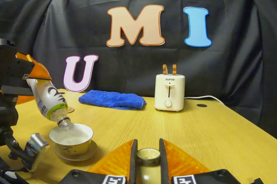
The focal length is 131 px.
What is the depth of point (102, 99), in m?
0.642
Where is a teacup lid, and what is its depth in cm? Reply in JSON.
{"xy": [148, 155], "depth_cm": 11.8}
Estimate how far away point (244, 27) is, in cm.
67.5
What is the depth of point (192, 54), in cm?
82.2
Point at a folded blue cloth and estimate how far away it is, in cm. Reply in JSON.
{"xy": [112, 100], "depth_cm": 64.2}
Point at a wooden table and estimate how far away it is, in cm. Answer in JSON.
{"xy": [222, 138], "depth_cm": 31.6}
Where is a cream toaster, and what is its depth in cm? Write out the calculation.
Position in the image: (169, 92)
Opposite edges: (155, 87), (184, 89)
Size in pixels = sqrt((184 - 155)^2 + (89 - 87)^2) = 29 px
True size: about 13.4 cm
Distance from the camera = focal length * true size / size in pixels = 131 * 13.4 / 29 = 60.5 cm
